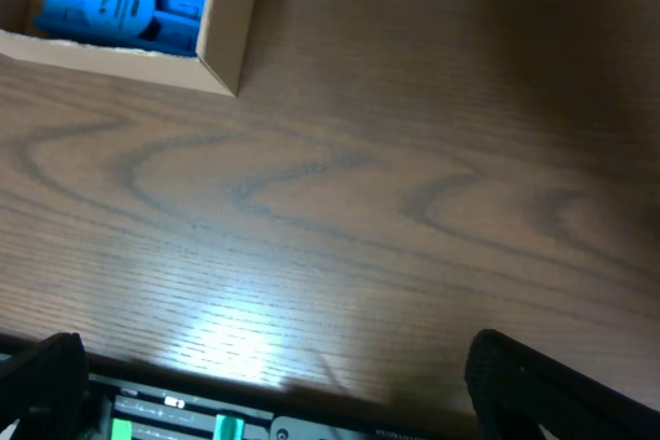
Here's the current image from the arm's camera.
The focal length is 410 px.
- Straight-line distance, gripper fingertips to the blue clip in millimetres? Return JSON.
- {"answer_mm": 285}
